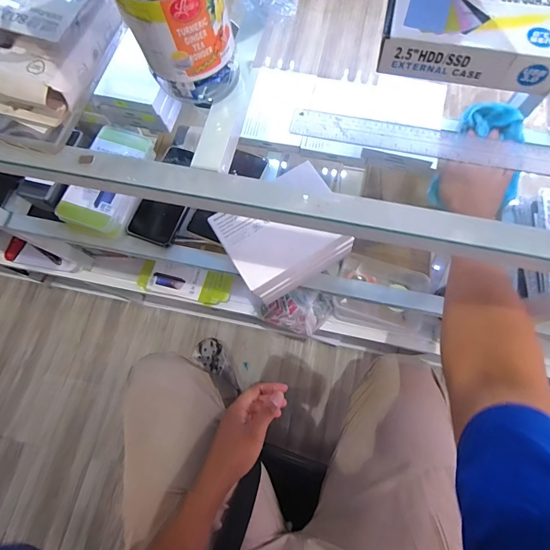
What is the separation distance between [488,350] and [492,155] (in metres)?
0.177

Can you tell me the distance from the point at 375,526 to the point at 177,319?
2.558 feet

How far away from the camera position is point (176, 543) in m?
0.405

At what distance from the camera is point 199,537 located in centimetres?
41.7

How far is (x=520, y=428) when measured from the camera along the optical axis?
0.786 feet

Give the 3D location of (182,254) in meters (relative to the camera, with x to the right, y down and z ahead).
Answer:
(-0.140, -0.034, 0.537)

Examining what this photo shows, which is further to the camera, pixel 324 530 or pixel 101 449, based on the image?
pixel 101 449

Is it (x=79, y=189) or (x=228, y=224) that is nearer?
(x=228, y=224)

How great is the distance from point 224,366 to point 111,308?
40.6 cm

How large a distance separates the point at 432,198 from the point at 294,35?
121.6 cm

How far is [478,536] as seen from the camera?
0.688ft

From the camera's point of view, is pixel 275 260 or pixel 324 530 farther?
pixel 324 530

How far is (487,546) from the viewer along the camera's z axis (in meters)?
0.201

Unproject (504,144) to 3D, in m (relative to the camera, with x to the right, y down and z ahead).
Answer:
(0.190, -0.108, 0.270)

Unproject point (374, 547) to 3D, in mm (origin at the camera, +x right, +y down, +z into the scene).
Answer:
(121, 327, 436)

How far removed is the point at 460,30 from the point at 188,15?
214 millimetres

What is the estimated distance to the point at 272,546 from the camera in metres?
0.468

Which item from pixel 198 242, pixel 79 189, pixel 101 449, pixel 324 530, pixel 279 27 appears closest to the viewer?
pixel 324 530

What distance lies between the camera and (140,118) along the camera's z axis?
0.561 metres

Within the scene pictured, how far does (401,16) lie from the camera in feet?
0.886

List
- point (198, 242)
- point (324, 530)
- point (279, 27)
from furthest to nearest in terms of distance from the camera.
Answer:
point (279, 27) → point (198, 242) → point (324, 530)

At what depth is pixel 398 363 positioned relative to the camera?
0.566m

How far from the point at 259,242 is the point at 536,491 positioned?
12.56 inches
